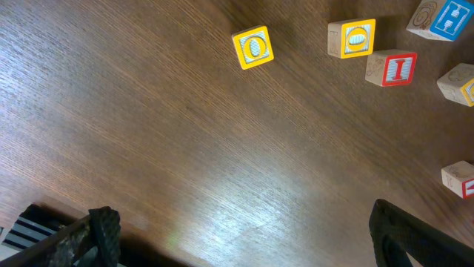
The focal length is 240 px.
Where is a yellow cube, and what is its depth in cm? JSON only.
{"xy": [252, 44], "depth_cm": 21.1}
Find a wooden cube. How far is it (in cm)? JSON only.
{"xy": [351, 33], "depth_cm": 21.2}
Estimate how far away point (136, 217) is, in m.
0.33
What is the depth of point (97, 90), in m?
0.25
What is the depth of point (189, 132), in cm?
27.6
